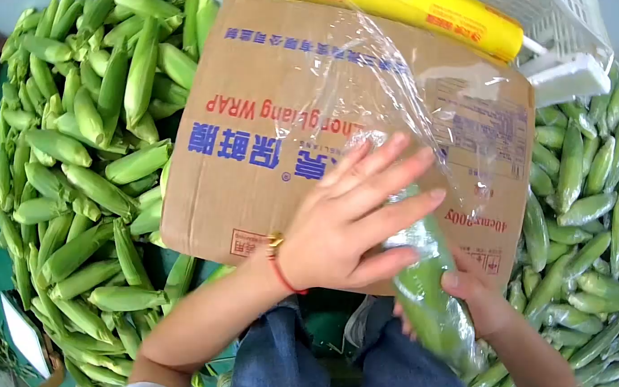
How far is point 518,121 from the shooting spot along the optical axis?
0.312 meters

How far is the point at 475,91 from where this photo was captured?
30.9cm

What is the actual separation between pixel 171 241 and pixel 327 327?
43.9cm

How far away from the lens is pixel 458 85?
0.308 meters

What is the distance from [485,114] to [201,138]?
36.7cm

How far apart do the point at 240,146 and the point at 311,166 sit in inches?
3.28

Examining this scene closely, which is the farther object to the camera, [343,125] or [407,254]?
[343,125]

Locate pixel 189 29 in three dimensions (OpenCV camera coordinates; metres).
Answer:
(-0.271, -0.342, 0.481)

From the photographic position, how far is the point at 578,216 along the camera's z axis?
1.307ft

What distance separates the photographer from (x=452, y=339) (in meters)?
0.202

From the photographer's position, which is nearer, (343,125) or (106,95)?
(343,125)

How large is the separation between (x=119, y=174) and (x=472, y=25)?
710mm

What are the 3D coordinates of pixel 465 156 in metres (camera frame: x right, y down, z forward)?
(0.198, -0.046, 0.312)

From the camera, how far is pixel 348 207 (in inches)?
7.69

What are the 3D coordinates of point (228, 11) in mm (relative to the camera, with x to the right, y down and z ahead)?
(-116, -235, 298)

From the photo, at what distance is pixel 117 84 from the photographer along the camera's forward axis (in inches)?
17.27

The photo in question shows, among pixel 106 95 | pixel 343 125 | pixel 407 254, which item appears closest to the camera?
pixel 407 254

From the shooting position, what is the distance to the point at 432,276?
0.205 m

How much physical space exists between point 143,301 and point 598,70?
2.855 ft

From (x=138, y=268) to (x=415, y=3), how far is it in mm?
721

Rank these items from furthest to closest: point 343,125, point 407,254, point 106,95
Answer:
point 106,95 > point 343,125 > point 407,254

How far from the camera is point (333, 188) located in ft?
0.714
